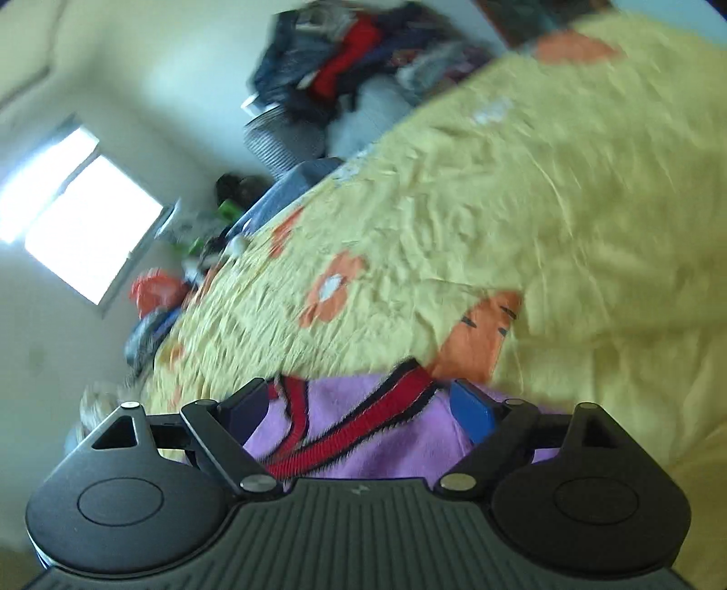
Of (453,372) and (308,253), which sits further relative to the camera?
(308,253)

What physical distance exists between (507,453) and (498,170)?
248mm

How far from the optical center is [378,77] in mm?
1541

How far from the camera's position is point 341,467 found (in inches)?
7.74

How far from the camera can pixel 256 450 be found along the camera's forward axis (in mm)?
279

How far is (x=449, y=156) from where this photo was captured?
325mm

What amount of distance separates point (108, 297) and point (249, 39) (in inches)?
83.39

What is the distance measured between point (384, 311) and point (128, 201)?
290.6cm

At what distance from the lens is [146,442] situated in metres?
0.064

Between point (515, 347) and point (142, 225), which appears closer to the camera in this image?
point (515, 347)

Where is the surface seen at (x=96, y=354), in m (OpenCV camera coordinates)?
(-1.829, 0.338, 1.809)

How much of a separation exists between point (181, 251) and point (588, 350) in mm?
2780

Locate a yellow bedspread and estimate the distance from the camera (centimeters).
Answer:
(523,191), 21.6 centimeters

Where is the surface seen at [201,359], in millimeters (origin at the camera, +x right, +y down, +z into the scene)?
(-290, 98, 568)

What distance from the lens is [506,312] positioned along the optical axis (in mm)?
176

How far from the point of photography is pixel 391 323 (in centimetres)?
24.9

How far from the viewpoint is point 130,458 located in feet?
0.180

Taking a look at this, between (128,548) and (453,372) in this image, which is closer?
(128,548)
